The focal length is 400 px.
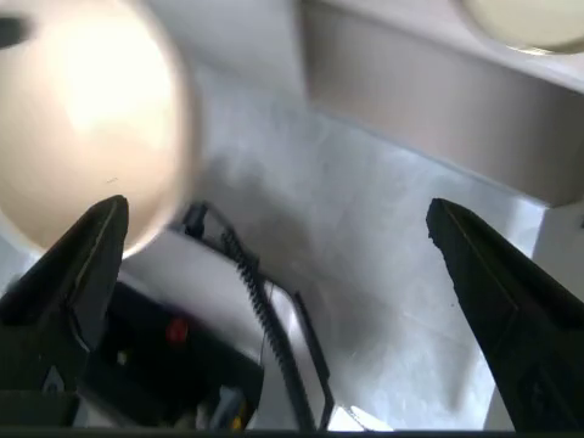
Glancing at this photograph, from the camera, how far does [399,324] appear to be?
0.75 meters

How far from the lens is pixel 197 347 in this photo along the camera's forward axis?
55.6cm

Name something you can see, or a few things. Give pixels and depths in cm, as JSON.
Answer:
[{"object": "bowl", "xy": [71, 110], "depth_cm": 26.3}]

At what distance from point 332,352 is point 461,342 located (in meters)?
0.22

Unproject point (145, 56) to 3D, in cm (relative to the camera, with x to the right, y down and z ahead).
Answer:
(-9.3, -10.3, 24.4)

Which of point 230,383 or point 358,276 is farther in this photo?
point 358,276

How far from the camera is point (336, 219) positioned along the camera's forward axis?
779 millimetres

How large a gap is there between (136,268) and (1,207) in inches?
13.80

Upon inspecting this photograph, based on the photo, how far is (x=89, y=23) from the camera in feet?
0.74

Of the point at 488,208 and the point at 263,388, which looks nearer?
the point at 263,388

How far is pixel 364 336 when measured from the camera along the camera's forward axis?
0.75 m

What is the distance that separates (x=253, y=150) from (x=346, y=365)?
0.45m

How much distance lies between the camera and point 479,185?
75.5 centimetres

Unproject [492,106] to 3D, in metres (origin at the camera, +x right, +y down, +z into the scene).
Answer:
(0.307, -0.174, 0.651)

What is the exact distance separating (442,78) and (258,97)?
0.34m

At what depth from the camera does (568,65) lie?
37.7 cm

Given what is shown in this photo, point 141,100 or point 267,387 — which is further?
point 267,387

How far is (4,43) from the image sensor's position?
209 mm
